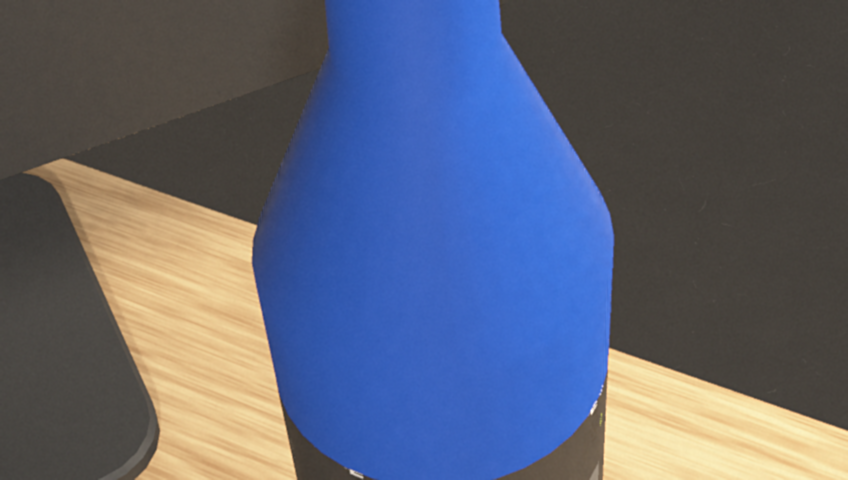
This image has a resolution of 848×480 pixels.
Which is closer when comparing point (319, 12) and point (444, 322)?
point (444, 322)

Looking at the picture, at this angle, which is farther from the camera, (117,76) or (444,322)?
(117,76)

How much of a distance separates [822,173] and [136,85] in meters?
1.359

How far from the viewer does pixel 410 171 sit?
0.873 ft

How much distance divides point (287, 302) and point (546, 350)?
52 millimetres

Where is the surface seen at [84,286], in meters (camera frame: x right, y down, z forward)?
(-0.126, 0.017, 0.548)

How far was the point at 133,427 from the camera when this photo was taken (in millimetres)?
500

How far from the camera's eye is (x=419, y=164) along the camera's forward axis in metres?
0.265

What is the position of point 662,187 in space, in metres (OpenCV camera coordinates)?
(0.280, -0.062, 1.726)

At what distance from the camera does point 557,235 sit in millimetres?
283

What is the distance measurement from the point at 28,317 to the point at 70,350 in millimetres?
25

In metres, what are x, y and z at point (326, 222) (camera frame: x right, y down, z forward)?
(-0.018, -0.003, 0.277)

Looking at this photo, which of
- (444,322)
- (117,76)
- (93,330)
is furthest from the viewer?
(93,330)

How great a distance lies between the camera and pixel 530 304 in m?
0.282

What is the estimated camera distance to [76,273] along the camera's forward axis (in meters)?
0.553

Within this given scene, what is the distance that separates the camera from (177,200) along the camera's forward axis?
59.1cm

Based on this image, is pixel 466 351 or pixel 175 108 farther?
pixel 175 108

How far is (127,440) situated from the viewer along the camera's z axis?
49.7cm

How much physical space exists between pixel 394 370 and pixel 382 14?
0.072 metres

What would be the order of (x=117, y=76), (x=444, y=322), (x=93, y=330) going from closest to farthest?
(x=444, y=322) < (x=117, y=76) < (x=93, y=330)

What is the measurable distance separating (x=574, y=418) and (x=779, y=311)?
1.319 m

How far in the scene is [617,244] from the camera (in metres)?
1.666
